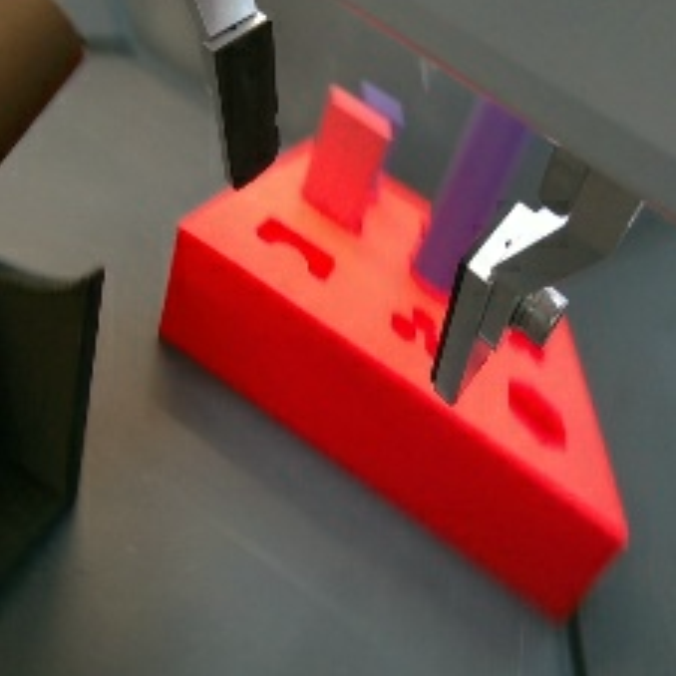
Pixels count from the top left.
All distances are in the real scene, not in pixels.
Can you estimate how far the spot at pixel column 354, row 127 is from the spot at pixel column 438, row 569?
191 millimeters
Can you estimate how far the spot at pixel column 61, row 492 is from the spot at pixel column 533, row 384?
234 millimeters
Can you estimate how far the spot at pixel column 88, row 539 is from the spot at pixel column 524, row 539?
186 millimeters
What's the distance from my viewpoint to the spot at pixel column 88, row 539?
158 millimeters
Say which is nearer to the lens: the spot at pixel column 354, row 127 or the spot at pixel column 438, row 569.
the spot at pixel column 438, row 569
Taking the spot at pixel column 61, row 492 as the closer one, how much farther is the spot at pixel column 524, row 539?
63 millimeters
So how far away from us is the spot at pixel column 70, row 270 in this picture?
244 millimeters
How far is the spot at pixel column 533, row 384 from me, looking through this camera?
266 millimeters
